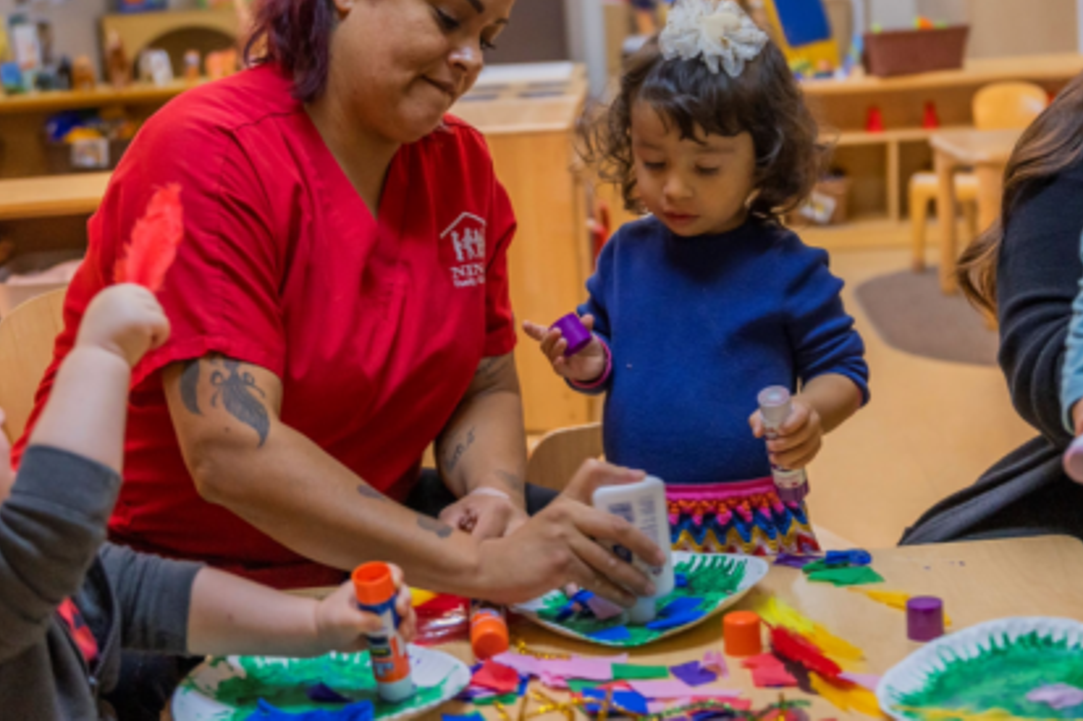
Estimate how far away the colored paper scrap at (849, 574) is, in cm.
134.3
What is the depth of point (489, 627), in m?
1.239
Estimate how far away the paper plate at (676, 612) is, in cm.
131.0
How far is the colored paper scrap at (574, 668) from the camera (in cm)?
120.8
